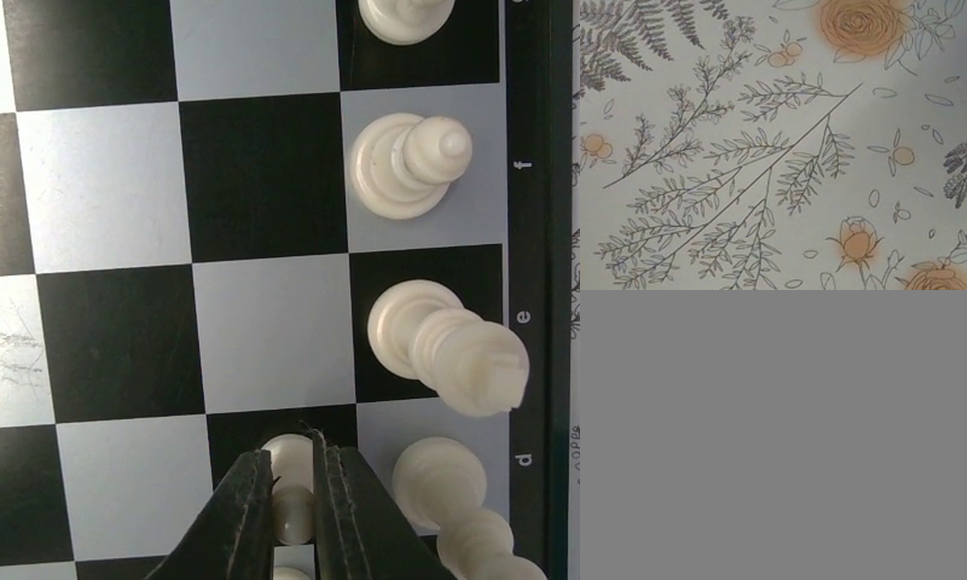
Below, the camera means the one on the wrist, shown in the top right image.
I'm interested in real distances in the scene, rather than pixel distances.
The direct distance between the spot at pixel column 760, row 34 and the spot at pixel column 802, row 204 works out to 3.8in.
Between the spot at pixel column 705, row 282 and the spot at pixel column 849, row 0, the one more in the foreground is the spot at pixel column 705, row 282.
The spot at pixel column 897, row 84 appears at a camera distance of 11.9in.
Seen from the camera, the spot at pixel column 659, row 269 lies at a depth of 10.1in.
